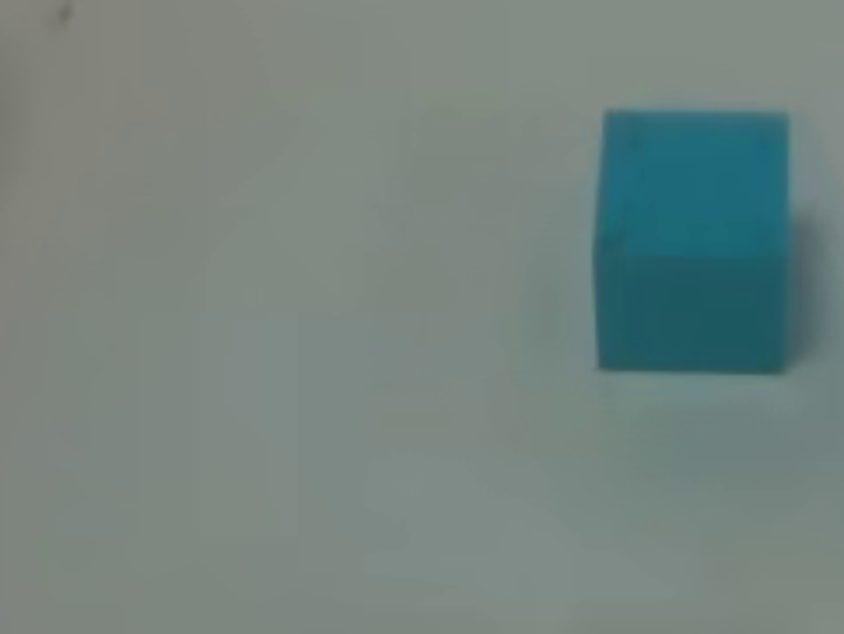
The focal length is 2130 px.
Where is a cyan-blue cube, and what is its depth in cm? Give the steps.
Position in the image: (695, 197)
Edges: (693, 113), (693, 369)
Apparent size = 369 − 113 = 256 px
Actual size ≈ 4.8 cm
Depth = focal length × actual size ÷ apparent size = 2130 × 4.8 ÷ 256 = 39.9 cm
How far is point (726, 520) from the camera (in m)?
0.39
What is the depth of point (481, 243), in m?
0.43
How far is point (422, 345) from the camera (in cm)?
41.7
